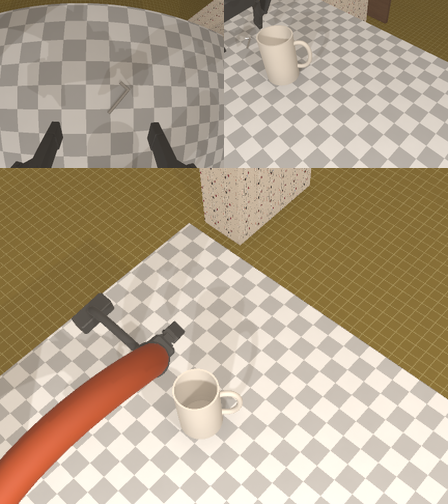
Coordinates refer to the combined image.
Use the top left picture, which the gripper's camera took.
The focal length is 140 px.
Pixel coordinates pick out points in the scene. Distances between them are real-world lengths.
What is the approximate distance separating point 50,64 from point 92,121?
107mm

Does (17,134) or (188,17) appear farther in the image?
(188,17)

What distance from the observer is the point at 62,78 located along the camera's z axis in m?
0.197

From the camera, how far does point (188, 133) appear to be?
22.7 centimetres

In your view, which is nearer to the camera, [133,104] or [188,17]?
[133,104]

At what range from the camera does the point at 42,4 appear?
1.045 meters

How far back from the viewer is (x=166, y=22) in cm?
24.9

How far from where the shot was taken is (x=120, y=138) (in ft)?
0.659

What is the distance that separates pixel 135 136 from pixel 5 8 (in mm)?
1582

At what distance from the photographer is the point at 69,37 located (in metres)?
0.207

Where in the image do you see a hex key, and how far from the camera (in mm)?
(120, 97), 205 mm

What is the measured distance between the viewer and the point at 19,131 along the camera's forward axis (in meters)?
0.172

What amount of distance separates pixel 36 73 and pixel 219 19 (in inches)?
44.89

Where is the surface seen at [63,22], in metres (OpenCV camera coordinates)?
(-0.079, -0.105, 0.209)

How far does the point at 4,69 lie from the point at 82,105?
14.4 cm

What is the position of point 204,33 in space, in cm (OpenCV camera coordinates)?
(22.1, -12.4, 27.1)

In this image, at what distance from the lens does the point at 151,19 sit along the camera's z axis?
0.242 metres
